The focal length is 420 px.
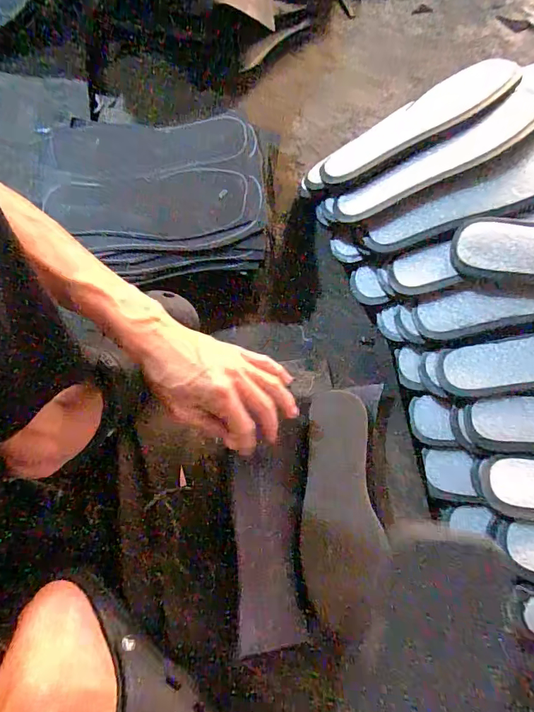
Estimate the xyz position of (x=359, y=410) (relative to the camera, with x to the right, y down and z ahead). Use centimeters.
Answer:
(10.4, 6.2, 47.0)

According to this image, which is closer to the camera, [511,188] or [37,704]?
[37,704]

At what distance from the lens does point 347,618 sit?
44.0 cm

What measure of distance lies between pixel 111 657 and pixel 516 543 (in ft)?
1.36

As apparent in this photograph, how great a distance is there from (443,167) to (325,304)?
8.21 inches

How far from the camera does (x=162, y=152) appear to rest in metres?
0.56

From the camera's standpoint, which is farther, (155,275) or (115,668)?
(155,275)

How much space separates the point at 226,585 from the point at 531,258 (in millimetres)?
466

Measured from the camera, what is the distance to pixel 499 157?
17.70 inches

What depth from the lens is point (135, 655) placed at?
1.362 ft

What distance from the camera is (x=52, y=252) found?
0.38m

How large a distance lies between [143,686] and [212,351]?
0.33m

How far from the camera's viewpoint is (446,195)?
466 mm

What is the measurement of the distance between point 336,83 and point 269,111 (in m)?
0.12

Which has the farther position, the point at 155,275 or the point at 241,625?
the point at 155,275

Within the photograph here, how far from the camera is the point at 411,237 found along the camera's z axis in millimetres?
478

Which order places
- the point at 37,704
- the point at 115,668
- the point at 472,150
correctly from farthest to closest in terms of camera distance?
the point at 472,150, the point at 115,668, the point at 37,704

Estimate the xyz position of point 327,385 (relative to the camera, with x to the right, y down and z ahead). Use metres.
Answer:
(0.071, 0.034, 0.491)

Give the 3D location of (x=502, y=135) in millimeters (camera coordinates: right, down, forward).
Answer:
(255, -239, 452)

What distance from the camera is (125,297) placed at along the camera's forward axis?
1.316ft

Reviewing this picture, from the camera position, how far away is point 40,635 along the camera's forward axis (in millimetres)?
397

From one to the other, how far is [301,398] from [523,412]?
0.763 feet

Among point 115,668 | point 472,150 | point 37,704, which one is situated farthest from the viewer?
point 472,150
